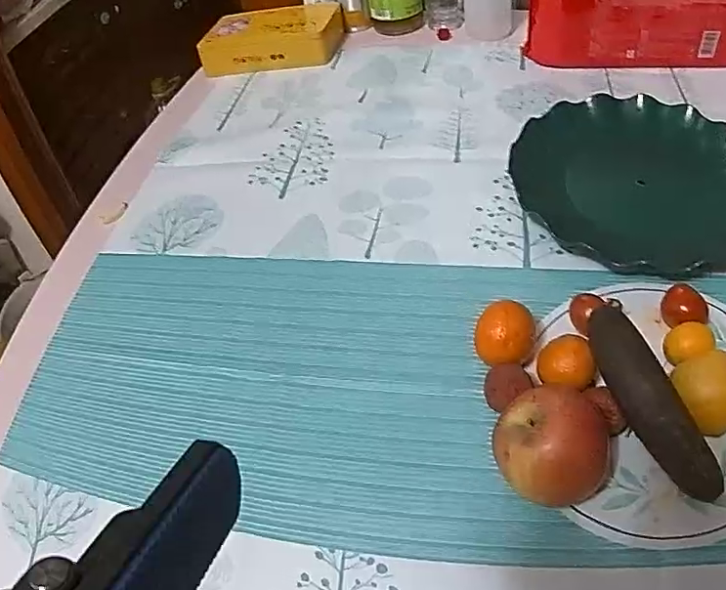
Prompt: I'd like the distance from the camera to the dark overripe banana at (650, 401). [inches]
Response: 12 in

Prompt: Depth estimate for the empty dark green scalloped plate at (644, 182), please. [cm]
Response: 48 cm

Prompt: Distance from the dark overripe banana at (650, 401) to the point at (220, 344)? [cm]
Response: 31 cm

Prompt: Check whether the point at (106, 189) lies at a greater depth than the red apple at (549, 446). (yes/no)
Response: Yes

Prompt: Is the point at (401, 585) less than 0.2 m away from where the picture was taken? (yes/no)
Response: No

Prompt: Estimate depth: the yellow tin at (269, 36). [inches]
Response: 28 in

